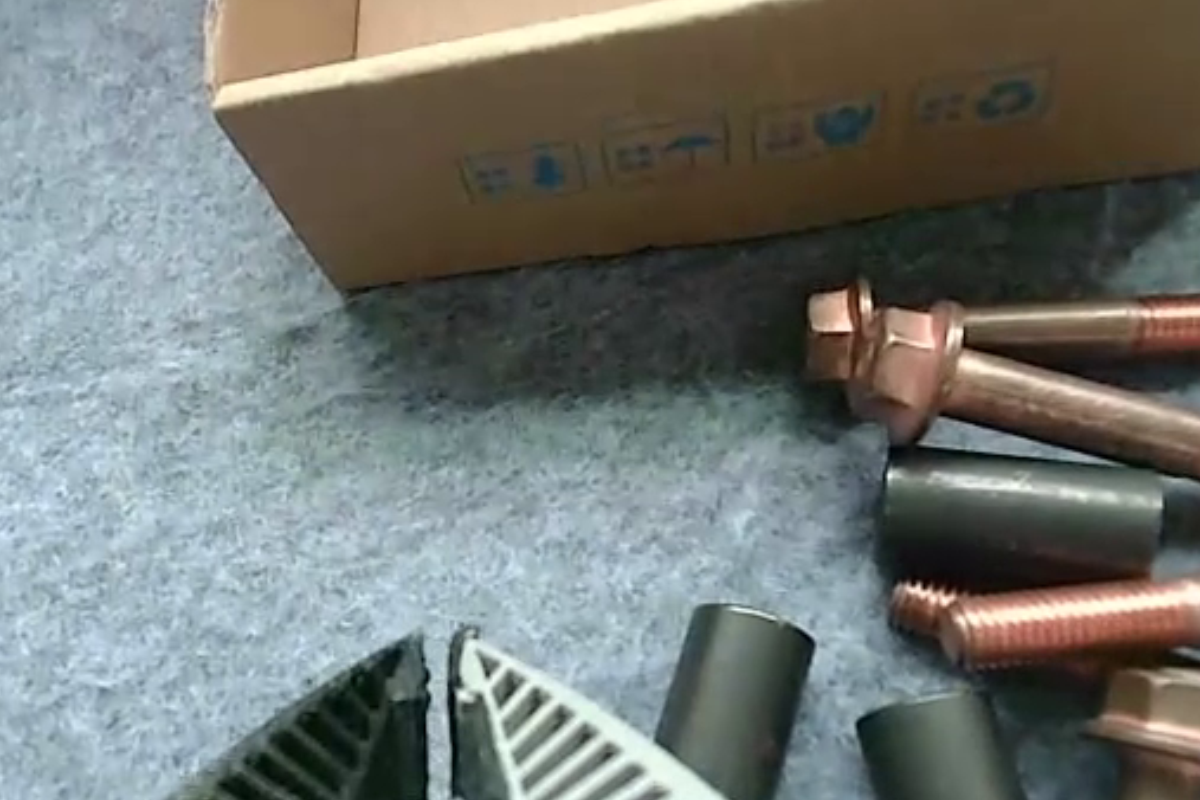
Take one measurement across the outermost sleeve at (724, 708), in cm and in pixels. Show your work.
Physical size ≈ 1.7 cm
Edge pixels: (668, 693), (792, 726)
Size in pixels = √((792 - 668)² + (726 - 693)²) = 128 px
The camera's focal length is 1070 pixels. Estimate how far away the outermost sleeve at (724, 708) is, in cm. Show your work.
Distance from the camera = focal length × physical size / size in pixels = 1070 × 1.7 / 128 = 14.2 cm
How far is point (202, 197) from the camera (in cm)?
22.0
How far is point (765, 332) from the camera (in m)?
0.18
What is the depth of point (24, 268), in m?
0.23
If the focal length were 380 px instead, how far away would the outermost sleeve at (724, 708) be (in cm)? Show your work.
Distance from the camera = focal length × physical size / size in pixels = 380 × 1.7 / 128 = 5.0 cm
